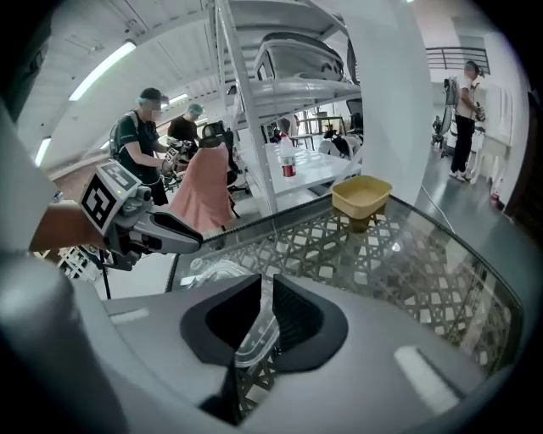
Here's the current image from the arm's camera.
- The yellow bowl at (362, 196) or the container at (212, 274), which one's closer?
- the container
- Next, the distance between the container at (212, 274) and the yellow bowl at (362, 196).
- 43.1 cm
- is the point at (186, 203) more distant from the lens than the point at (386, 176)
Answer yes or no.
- yes
